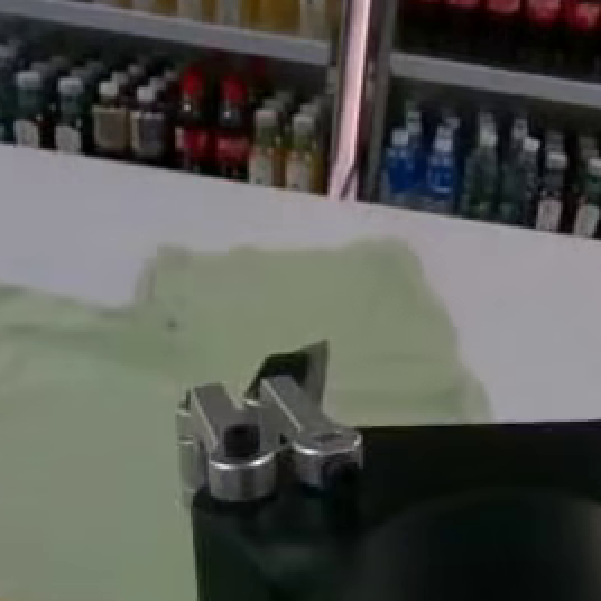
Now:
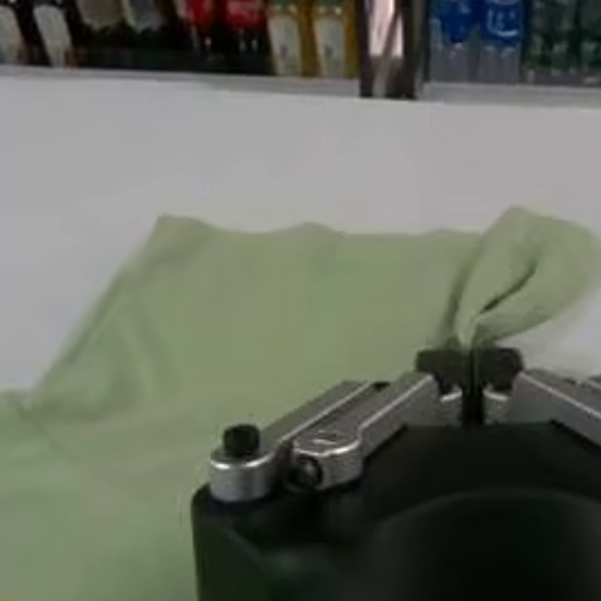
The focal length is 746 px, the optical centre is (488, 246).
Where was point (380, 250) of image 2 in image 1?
[323, 266]
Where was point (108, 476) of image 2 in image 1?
[179, 335]
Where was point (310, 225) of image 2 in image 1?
[286, 252]
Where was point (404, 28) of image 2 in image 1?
[360, 177]
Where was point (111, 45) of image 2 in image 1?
hidden
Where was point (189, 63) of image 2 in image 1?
hidden
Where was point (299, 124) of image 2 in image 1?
[284, 204]
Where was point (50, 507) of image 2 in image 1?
[152, 342]
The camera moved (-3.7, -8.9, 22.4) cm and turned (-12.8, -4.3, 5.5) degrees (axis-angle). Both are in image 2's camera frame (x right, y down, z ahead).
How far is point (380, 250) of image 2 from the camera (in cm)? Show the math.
Match in image 1: (323, 266)
Lens distortion: small
Without the rotation = (323, 266) rotated by (12.8, 4.3, -5.5) degrees = (373, 112)
Parallax in y = 112 − 250 = -138 px
Pixels from centre = 112 − 246 = -134 px
Depth = (focal length × move down − pixels from centre × move ahead) ÷ parallax = (746 × (-8.9) − (-134) × 22.4) ÷ (-138) = (-6639.4 − (-3001.6)) ÷ (-138) = -3637.8 ÷ (-138) = 26.4 cm
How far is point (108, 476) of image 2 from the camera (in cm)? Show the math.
Match in image 1: (179, 335)
Lens distortion: small
Without the rotation = (179, 335) rotated by (12.8, 4.3, -5.5) degrees = (246, 193)
Parallax in y = 193 − 476 = -283 px
Pixels from centre = 193 − 246 = -53 px
Depth = (focal length × move down − pixels from centre × move ahead) ÷ parallax = (746 × (-8.9) − (-53) × 22.4) ÷ (-283) = (-6639.4 − (-1187.2)) ÷ (-283) = -5452.2 ÷ (-283) = 19.3 cm
